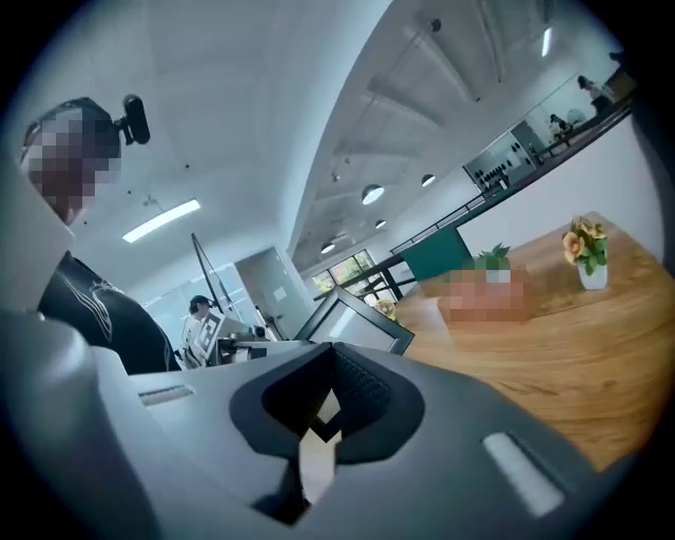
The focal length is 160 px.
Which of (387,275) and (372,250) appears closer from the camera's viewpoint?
(387,275)

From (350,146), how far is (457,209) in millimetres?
4284

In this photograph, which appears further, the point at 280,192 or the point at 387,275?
the point at 280,192

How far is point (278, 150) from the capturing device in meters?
1.864

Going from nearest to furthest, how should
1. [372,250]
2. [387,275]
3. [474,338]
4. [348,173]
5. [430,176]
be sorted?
1. [474,338]
2. [387,275]
3. [348,173]
4. [430,176]
5. [372,250]

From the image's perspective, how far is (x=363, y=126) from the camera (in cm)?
267.8

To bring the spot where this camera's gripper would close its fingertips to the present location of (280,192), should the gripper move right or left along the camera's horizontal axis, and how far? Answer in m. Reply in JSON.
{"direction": "left", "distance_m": 0.924}

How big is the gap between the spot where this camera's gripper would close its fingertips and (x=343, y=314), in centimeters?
9.3

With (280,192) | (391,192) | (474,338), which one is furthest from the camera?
(391,192)

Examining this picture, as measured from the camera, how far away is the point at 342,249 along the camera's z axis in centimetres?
649.0

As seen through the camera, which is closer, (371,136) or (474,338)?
(474,338)

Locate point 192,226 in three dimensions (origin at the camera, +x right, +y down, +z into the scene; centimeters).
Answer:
(-284.9, -82.6, 249.6)

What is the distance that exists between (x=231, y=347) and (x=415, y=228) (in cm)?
664.5

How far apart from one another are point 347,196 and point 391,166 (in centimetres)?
167.5

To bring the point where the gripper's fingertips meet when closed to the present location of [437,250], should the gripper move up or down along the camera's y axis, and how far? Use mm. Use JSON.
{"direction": "up", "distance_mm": 151}

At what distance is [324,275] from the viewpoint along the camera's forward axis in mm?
6108

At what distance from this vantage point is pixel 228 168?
7.001 ft

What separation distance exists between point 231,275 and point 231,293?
358 millimetres

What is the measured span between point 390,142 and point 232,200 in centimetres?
401.7

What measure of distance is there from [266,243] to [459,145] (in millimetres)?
6654

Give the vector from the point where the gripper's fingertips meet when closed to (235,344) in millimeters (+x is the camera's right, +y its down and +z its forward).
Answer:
(-121, 45, 67)

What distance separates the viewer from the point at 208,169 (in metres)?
1.928

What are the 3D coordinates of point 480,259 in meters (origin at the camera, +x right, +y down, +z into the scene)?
(0.377, -0.020, 0.332)

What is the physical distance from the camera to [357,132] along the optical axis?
108.36 inches

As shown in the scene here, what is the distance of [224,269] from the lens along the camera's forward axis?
2.766m

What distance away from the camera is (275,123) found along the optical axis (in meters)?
1.616

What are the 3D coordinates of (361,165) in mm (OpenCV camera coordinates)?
(660, -2641, 3666)
